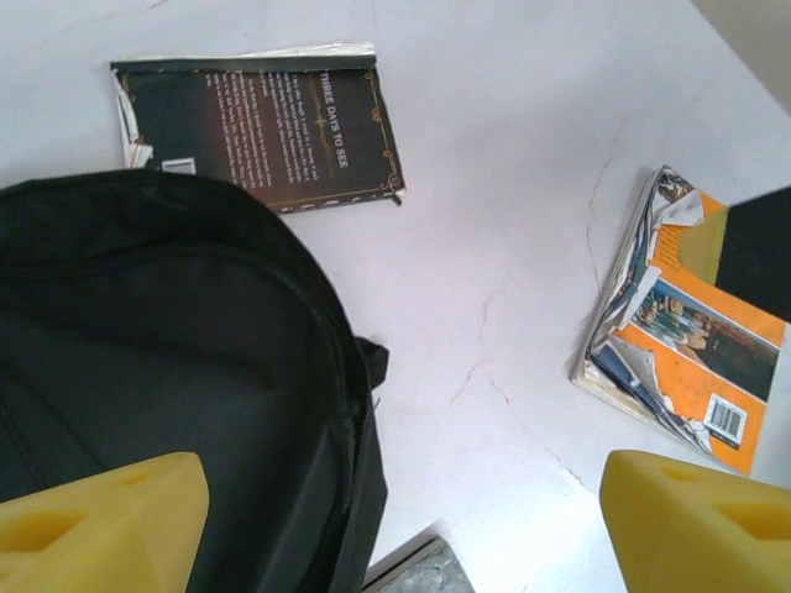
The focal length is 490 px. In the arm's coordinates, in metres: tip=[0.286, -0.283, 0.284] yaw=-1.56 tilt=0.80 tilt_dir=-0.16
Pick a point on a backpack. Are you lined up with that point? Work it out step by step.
Backpack: at (171, 321)
Going straight down, the gripper lands at: (344, 459)
Offset right in the image ≈ -0.120 m
Offset up in the image ≈ 0.089 m
Image right, in the arm's axes = (cos(yaw), sin(yaw)) = (cos(-1.56), sin(-1.56)) = (0.011, -1.000)
Image up, in the arm's axes = (-sin(yaw), cos(yaw)) = (1.000, 0.011)
Move = offset right · image right + offset up · image up = -0.120 · (0.011, -1.000) + 0.089 · (1.000, 0.011) = (0.088, 0.121) m
Target = tip + move = (0.286, -0.283) + (0.088, 0.121) = (0.374, -0.162) m
Length of the move = √(0.088² + 0.121²) = 0.150 m
Lined up (within 0.02 m)? 0.150 ≥ 0.02, so no
